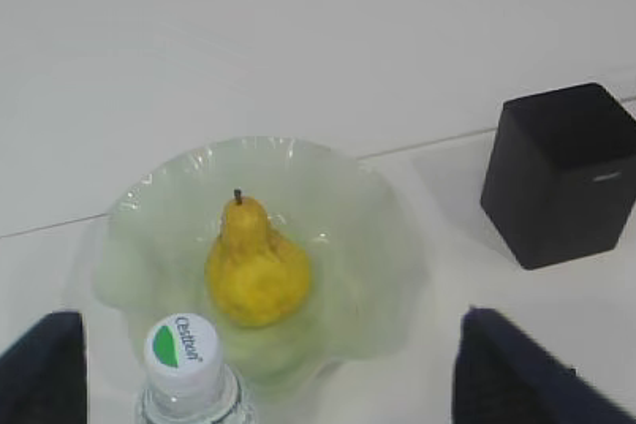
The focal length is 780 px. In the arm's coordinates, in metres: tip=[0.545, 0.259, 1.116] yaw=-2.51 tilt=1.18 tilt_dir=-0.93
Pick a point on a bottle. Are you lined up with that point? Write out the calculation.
Bottle: pixel (196, 423)
Going straight down, the gripper lands: below the picture
Gap right in the picture ≈ -0.029 m
Gap up in the picture ≈ 0.102 m
Picture right, in the arm's axes = (cos(yaw), sin(yaw)) = (cos(-2.51), sin(-2.51)) = (-0.807, -0.590)
Picture up, in the arm's axes = (-sin(yaw), cos(yaw)) = (0.590, -0.807)
Move = gap right × picture right + gap up × picture up = -0.029 × (-0.807, -0.590) + 0.102 × (0.590, -0.807) = (0.084, -0.065) m
New position = tip + move = (0.545, 0.259) + (0.084, -0.065) = (0.629, 0.194) m
Length of the move = √(0.084² + (-0.065)²) = 0.106 m
Lined up (within 0.02 m)? 0.106 ≥ 0.02, so no
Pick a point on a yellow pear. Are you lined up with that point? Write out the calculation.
Yellow pear: pixel (257, 269)
Going straight down, the gripper lands: below the picture
Gap right in the picture ≈ -0.006 m
Gap up in the picture ≈ 0.250 m
Picture right, in the arm's axes = (cos(yaw), sin(yaw)) = (cos(-2.51), sin(-2.51)) = (-0.807, -0.590)
Picture up, in the arm's axes = (-sin(yaw), cos(yaw)) = (0.590, -0.807)
Move = gap right × picture right + gap up × picture up = -0.006 × (-0.807, -0.590) + 0.250 × (0.590, -0.807) = (0.152, -0.198) m
New position = tip + move = (0.545, 0.259) + (0.152, -0.198) = (0.697, 0.061) m
Length of the move = √(0.152² + (-0.198)²) = 0.250 m
Lined up (within 0.02 m)? 0.250 ≥ 0.02, so no
